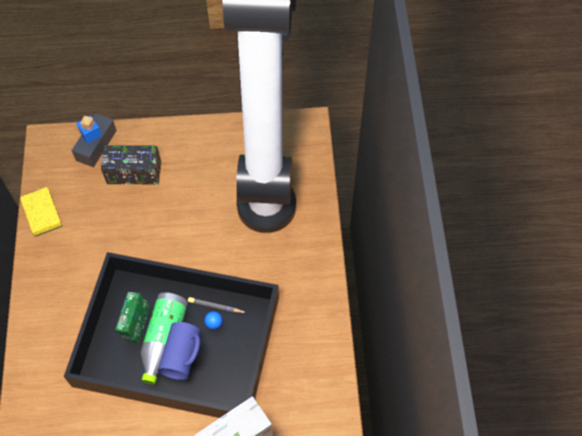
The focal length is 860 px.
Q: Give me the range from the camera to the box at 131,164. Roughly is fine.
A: Its depth is about 2.1 m.
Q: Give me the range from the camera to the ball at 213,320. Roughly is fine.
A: Its depth is about 1.9 m.
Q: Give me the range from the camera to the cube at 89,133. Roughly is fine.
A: Its depth is about 2.1 m.
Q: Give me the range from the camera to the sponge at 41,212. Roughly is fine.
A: Its depth is about 2.1 m.
